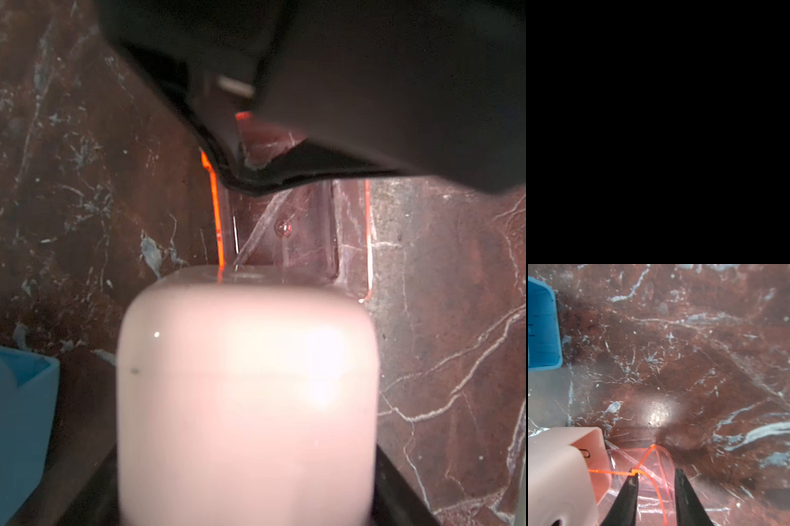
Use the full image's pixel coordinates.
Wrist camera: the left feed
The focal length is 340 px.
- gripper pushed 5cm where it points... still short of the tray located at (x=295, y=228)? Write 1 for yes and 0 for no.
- 1
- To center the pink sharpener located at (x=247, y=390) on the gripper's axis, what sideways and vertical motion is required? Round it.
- Adjust 0cm to the right and 4cm up.
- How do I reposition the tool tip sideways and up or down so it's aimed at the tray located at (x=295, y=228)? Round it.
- Shift 2cm to the right and 3cm up.
